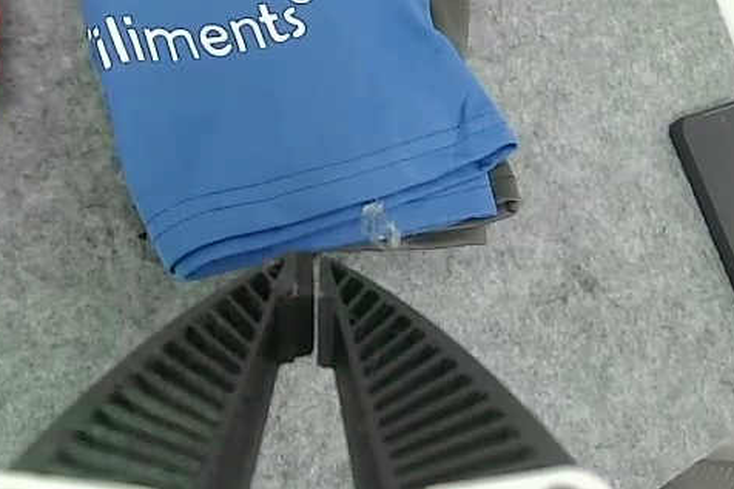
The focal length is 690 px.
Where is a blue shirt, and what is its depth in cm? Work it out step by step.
Position in the image: (273, 50)
Endpoints: (102, 90), (430, 12)
Size in the image = √((430 - 102)² + (90 - 12)²) = 337 px
Real size ≈ 13.9 cm
Distance = focal length · real size / size in the image = 690 · 13.9 / 337 = 28.5 cm
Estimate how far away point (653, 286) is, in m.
0.372
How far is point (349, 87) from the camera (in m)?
0.278
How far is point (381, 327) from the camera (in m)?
0.112
